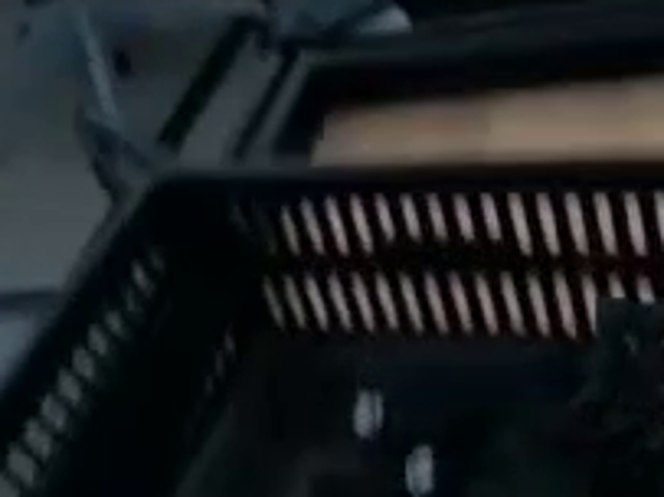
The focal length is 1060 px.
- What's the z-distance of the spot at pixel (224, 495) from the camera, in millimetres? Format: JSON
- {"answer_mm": 267}
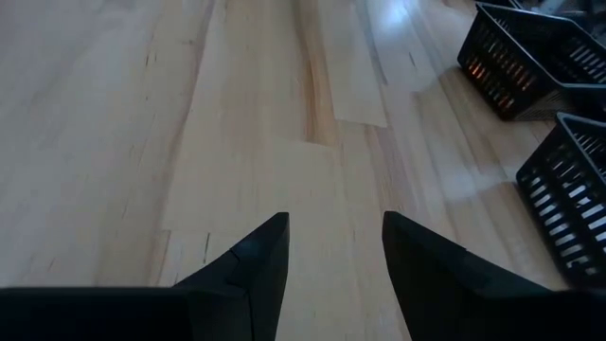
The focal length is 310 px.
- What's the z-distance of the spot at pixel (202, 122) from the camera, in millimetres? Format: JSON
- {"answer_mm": 175}
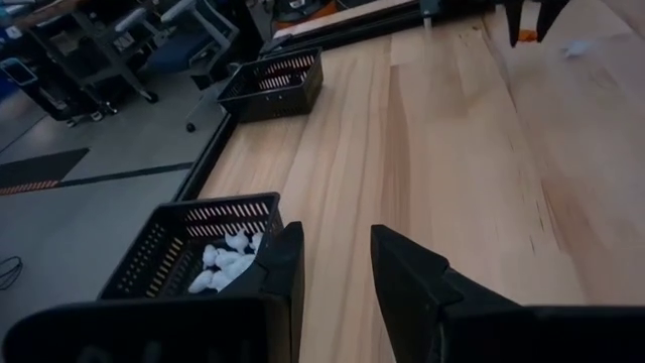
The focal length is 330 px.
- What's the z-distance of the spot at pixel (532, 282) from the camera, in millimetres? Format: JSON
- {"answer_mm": 224}
